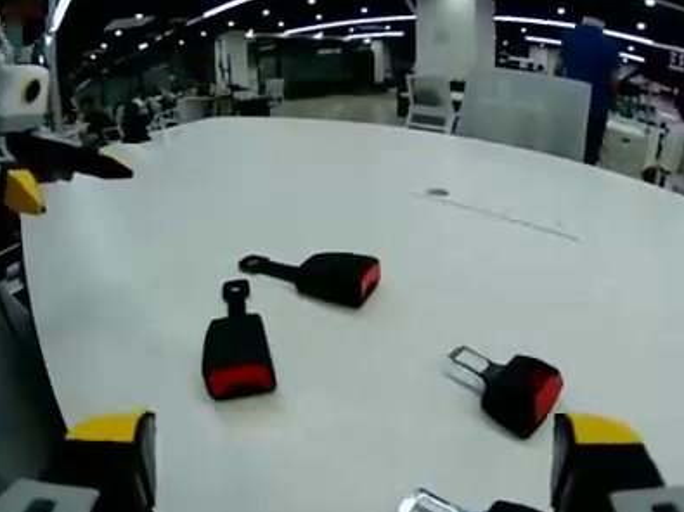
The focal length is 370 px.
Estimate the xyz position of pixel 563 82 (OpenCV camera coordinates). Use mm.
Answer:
(697, -546, 899)

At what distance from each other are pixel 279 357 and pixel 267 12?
271.75 inches

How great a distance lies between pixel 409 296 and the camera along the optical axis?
0.34 m

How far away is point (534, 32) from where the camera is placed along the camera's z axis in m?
4.56

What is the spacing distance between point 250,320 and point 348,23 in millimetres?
6455

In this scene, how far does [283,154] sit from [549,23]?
5881 mm

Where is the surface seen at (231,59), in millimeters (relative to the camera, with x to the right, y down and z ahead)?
(-1878, -3351, 5383)

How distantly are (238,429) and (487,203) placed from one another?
1.673 feet

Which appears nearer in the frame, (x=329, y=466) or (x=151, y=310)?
(x=329, y=466)

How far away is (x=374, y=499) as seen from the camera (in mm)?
169

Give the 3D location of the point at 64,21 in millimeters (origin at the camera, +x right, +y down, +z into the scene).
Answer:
(-4084, -3483, 3358)

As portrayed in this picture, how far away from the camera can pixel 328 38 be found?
546.7 centimetres

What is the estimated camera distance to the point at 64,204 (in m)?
0.63

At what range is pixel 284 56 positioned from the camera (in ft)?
18.15

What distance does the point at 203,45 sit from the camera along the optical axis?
5.31 metres

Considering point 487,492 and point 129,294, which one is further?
point 129,294

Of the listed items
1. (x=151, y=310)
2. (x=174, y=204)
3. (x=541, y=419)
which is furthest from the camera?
(x=174, y=204)

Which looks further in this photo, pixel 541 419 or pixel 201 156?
pixel 201 156

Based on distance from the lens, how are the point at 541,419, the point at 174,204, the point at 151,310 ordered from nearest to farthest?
the point at 541,419 < the point at 151,310 < the point at 174,204

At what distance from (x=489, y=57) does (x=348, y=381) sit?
5.70 metres

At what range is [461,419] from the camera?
0.21m

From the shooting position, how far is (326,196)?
23.26 inches

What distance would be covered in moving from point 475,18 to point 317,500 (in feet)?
18.14
